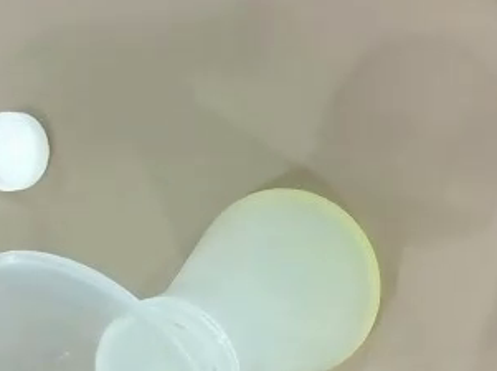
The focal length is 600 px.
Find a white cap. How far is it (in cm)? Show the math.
Position in the image: (14, 142)
Edge pixels: (14, 112), (14, 190)
Size in pixels = 190 - 112 = 78 px
Actual size ≈ 5.3 cm
Depth = focal length × actual size / size in pixels = 600 × 5.3 / 78 = 40.8 cm
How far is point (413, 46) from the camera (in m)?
0.286
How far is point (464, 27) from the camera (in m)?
0.274
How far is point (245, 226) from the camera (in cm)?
29.9
